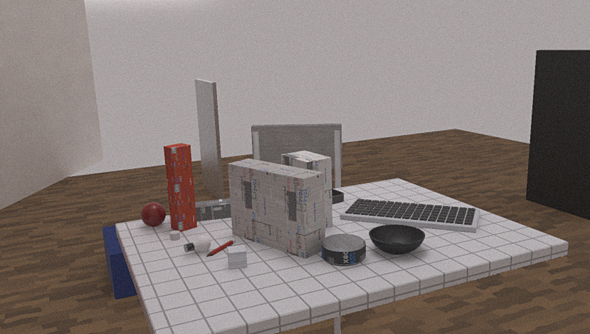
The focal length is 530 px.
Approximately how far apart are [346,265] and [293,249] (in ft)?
0.375

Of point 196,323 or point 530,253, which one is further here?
point 530,253

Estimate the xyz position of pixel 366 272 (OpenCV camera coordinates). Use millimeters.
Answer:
(129, 190, 956)

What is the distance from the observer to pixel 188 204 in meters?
1.196

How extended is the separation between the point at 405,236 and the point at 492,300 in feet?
5.458

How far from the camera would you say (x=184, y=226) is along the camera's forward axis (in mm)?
1196

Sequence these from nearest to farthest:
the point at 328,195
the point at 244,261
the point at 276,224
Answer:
the point at 244,261, the point at 276,224, the point at 328,195

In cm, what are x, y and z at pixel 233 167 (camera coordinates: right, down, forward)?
(-13.0, 0.1, 111.9)

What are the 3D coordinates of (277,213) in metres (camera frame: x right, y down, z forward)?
(-0.034, 0.093, 1.051)

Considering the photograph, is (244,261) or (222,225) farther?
(222,225)

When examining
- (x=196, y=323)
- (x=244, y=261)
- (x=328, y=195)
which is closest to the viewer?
(x=196, y=323)

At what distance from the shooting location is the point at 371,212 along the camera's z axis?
48.33 inches

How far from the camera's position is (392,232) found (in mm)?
1091

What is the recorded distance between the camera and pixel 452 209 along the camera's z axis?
122.7cm

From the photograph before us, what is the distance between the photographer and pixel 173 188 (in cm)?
117.3

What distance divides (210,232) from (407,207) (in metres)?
0.465

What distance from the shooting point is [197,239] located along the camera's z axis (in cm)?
106.4

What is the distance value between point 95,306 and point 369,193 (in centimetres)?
175.1

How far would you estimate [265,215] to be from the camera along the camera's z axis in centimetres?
107.8

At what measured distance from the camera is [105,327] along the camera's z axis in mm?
2391

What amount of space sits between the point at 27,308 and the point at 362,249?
221.3 centimetres

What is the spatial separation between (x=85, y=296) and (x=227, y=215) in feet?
5.803
